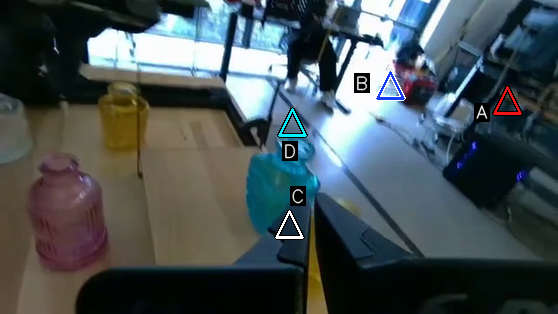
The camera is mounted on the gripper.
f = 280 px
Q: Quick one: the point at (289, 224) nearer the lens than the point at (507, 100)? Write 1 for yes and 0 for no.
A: 1
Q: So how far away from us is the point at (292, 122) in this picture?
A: about 2.68 meters
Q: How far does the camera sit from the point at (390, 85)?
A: about 4.47 meters
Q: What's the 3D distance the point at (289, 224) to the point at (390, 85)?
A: about 4.84 meters
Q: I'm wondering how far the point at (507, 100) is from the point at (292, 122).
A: about 2.05 meters
